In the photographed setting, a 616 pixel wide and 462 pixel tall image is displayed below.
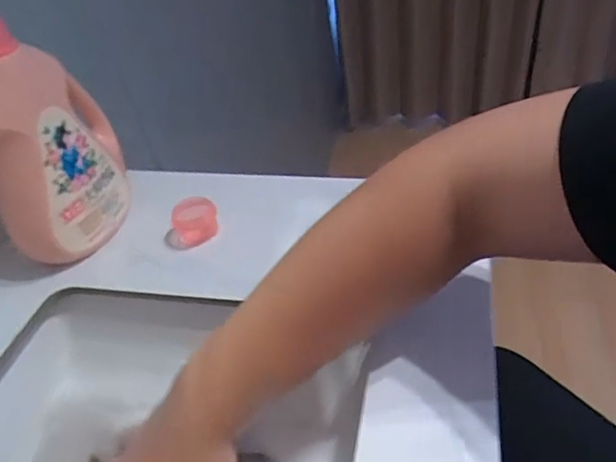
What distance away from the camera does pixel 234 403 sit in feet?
1.17

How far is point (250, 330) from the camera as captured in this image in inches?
13.95

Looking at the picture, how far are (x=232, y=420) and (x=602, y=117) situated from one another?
310 mm

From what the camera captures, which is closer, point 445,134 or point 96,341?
point 445,134

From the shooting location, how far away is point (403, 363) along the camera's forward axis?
14.83 inches

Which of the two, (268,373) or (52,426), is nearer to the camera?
(268,373)

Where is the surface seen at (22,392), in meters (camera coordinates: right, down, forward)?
(-0.261, 0.149, 0.498)

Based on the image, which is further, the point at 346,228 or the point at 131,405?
the point at 131,405

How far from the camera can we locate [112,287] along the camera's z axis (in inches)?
19.05

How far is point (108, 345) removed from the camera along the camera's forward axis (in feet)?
1.65

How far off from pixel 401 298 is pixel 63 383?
34.2 cm

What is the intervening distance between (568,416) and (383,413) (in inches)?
21.52

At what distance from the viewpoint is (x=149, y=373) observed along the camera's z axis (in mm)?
486

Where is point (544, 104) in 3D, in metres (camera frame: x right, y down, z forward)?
(0.148, -0.079, 0.308)

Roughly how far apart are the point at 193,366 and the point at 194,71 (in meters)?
0.29

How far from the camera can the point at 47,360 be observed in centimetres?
51.1

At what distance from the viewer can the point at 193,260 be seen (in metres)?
0.50

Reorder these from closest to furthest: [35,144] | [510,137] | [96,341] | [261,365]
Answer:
[510,137] < [261,365] < [35,144] < [96,341]

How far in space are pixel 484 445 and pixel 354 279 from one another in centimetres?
13.6

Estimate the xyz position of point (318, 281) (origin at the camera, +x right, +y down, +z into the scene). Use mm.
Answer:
(7, 33, 341)

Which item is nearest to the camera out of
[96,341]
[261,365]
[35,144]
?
[261,365]

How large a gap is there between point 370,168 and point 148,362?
0.62 metres

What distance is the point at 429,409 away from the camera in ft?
1.14
